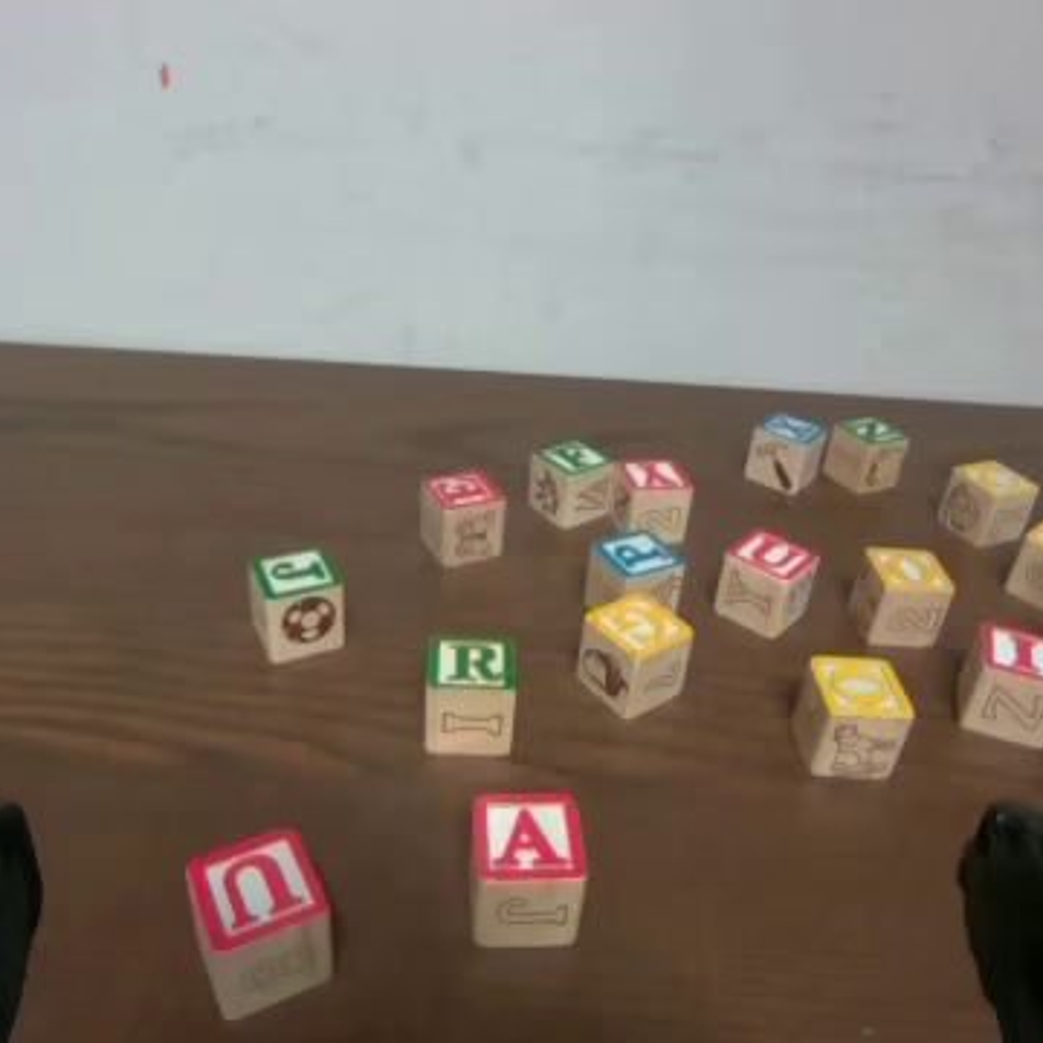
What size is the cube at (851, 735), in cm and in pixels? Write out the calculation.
Actual span: about 4.1 cm
Edges: (849, 778), (856, 659)
Span in the image = sqrt((856 - 849)^2 + (778 - 659)^2) = 119 px
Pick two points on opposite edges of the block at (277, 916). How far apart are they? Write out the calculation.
Actual span: about 3.2 cm
Edges: (200, 944), (325, 899)
Span in the image = sqrt((325 - 200)^2 + (944 - 899)^2) = 133 px
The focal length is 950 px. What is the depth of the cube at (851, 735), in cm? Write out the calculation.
Depth = focal length * actual span / span in the image = 950 * 4.1 / 119 = 32.7 cm
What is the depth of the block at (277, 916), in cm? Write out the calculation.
Depth = focal length * actual span / span in the image = 950 * 3.2 / 133 = 22.9 cm
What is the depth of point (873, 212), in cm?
56.4
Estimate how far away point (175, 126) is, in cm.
54.8
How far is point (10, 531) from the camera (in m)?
0.429
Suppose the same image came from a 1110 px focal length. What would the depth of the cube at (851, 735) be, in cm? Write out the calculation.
Depth = focal length * actual span / span in the image = 1110 * 4.1 / 119 = 38.2 cm
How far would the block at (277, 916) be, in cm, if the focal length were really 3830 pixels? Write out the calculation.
Depth = focal length * actual span / span in the image = 3830 * 3.2 / 133 = 92.2 cm
